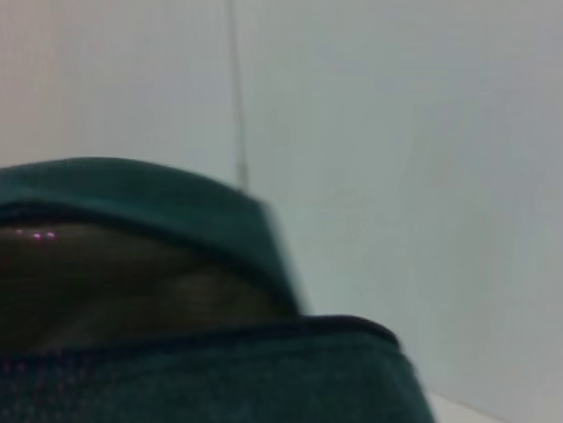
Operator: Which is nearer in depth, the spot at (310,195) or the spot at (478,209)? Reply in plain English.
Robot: Comparing the spot at (310,195) with the spot at (478,209), the nearer to the camera is the spot at (478,209).
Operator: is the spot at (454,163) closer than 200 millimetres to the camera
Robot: No.
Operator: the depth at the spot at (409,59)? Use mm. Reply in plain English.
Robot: Measured from the camera, the spot at (409,59) is 471 millimetres away.
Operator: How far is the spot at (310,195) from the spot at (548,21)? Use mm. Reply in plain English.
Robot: The 3D distance between the spot at (310,195) and the spot at (548,21) comes to 217 millimetres.
